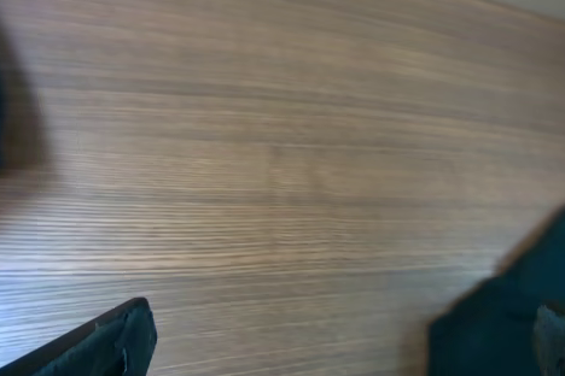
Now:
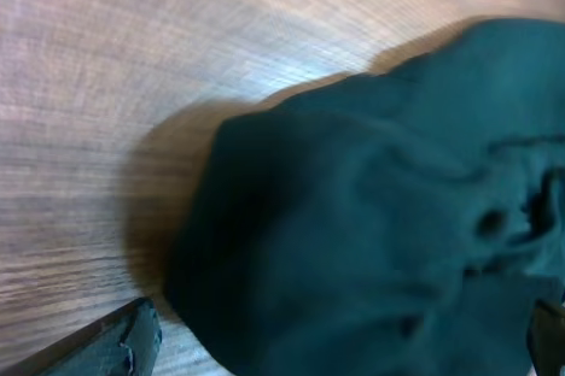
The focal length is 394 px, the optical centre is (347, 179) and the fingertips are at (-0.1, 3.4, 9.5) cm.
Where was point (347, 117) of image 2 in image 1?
[481, 304]
